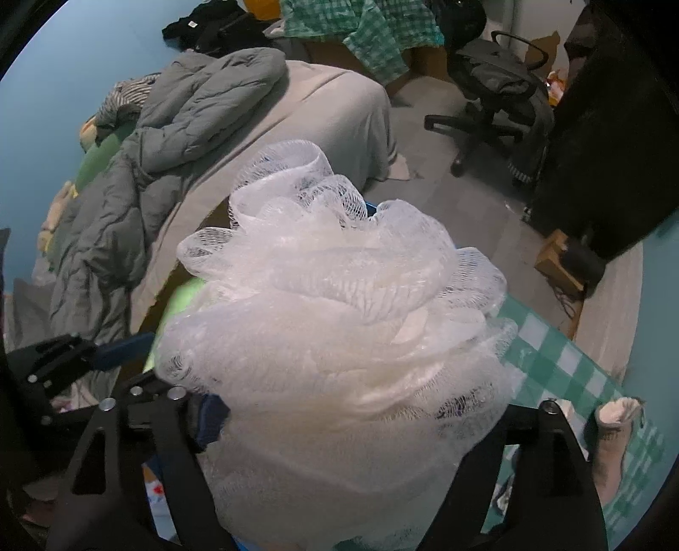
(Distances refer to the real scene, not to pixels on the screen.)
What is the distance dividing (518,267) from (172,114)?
149.5cm

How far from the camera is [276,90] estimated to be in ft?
2.709

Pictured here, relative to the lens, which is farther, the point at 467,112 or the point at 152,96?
the point at 467,112

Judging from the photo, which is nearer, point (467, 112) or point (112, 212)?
point (112, 212)

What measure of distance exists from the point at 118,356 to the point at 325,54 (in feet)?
5.810

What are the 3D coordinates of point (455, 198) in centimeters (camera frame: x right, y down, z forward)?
(57.5, -34.2, 104.5)

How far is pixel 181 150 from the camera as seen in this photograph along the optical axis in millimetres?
632

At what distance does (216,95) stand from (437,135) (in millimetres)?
1097

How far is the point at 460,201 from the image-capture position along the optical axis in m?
1.038

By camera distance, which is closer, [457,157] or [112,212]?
[112,212]

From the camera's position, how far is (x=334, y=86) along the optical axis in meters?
0.781

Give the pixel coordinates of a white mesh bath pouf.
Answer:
(339,339)

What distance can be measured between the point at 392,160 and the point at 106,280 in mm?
1247

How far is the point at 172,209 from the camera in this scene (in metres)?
0.732

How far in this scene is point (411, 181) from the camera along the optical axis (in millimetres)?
1117

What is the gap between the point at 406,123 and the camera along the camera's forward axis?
1.241 m

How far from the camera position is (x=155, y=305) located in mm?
199

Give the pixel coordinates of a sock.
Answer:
(615, 424)

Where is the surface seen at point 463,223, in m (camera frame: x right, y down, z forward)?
(0.583, -0.219, 1.004)
